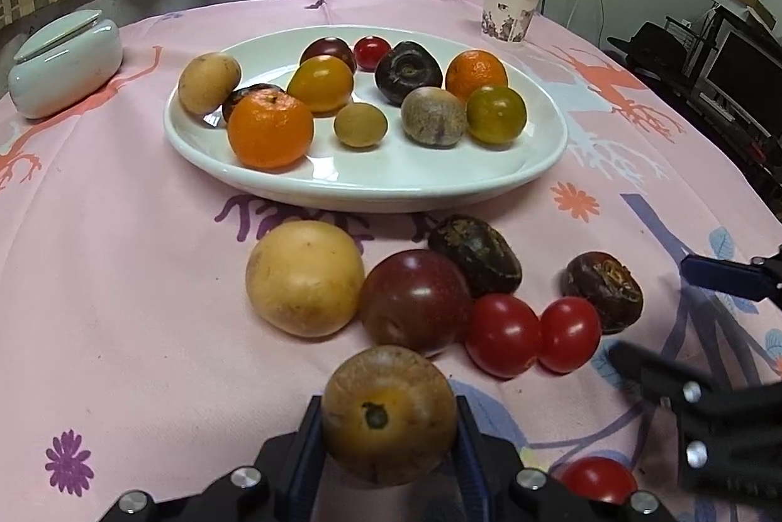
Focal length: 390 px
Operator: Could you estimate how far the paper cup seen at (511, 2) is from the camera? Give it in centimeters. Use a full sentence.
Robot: From the lens, the paper cup seen at (511, 2) is about 31.9 centimeters away.
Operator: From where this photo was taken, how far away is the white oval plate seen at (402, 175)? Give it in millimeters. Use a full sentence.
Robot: The camera sees the white oval plate seen at (402, 175) at a depth of 196 millimeters.
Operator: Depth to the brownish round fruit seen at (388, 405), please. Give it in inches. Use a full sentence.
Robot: The z-distance from the camera to the brownish round fruit seen at (388, 405) is 4.0 inches.
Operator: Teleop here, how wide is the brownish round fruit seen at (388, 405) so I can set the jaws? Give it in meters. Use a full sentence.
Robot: The estimated width of the brownish round fruit seen at (388, 405) is 0.038 meters.
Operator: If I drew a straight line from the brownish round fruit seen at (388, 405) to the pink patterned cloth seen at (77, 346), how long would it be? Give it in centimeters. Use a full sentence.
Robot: The actual distance between the brownish round fruit seen at (388, 405) and the pink patterned cloth seen at (77, 346) is close to 13.9 centimeters.
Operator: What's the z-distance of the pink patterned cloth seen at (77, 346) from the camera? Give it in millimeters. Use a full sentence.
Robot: The depth of the pink patterned cloth seen at (77, 346) is 129 millimeters.
